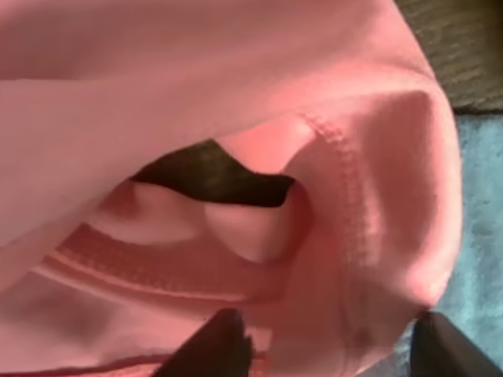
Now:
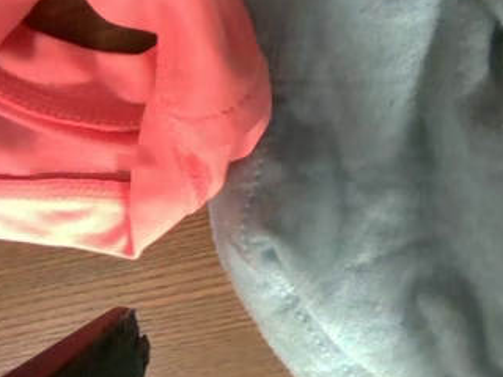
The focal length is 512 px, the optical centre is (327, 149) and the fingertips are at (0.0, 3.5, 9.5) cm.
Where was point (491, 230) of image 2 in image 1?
out of view
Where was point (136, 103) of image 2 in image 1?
[260, 262]
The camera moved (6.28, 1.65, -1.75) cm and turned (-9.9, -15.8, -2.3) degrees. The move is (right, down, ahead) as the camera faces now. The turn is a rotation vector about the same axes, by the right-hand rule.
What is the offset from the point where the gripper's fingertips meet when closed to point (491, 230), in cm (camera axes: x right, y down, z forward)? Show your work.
Match in image 1: out of view, so can't triangulate
Depth by eye ≈ 11.8 cm
Right of the camera = (x - centre x) × depth / focal length = (491 - 327) × 11.8 / 512 = 3.8 cm
Down from the camera = (y - centre y) × depth / focal length = (230 - 149) × 11.8 / 512 = 1.9 cm
Offset = (right, down, depth) - fingertips = (3.8, 1.9, 11.8) - (0.0, 3.5, 9.5) = (3.8, -1.6, 2.3) cm
Would the fingertips close on that exact spot? no
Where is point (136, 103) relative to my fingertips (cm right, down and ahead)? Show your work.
Match in image 1: (260, 262)
Lens distortion: small
Without the rotation = (260, 262) rotated by (9.9, 15.8, 2.3) degrees = (400, 171)
Shift in x = 400 - 136 = 264 px
Pixels from centre = 400 - 327 = 73 px
Depth = (focal length × move right - pixels from centre × move ahead) / shift = (512 × 6.28 - 73 × (-1.75)) / 264 = (3215.36 - (-127.75)) / 264 = 3343.11 / 264 = 12.7 cm
Right of the camera = (x - centre x) × depth / focal length = (136 - 327) × 12.7 / 512 = -4.7 cm
Down from the camera = (y - centre y) × depth / focal length = (103 - 149) × 12.7 / 512 = -1.1 cm
Offset = (right, down, depth) - fingertips = (-4.7, -1.1, 12.7) - (0.0, 3.5, 9.5) = (-4.7, -4.6, 3.2) cm
Would the fingertips close on that exact spot? no
